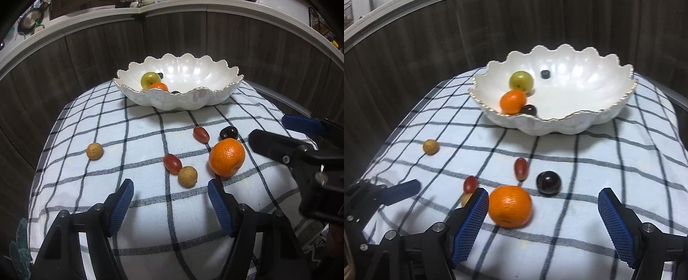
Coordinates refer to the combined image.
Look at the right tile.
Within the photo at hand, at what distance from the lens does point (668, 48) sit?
325 mm

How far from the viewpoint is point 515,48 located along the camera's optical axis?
2.223 ft

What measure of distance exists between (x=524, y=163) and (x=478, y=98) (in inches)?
5.19

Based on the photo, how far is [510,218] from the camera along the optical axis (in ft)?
0.51

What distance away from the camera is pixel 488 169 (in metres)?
0.24

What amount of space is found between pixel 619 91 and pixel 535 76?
198 millimetres

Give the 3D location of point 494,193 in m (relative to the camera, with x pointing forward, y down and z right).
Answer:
(0.170, 0.050, -0.021)

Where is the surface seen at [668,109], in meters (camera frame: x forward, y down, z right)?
(0.254, -0.059, 0.286)

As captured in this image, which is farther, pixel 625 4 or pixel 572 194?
pixel 625 4

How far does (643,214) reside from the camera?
145 millimetres

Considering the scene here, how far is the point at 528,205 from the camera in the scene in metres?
0.16

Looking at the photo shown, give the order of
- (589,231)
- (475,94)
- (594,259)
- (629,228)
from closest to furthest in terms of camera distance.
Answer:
(629,228), (594,259), (589,231), (475,94)

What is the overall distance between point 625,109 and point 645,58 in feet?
1.05

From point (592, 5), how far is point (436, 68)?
611 mm

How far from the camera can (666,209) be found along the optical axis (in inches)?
5.40

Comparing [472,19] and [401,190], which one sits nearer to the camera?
[401,190]

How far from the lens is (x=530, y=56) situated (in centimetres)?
39.4
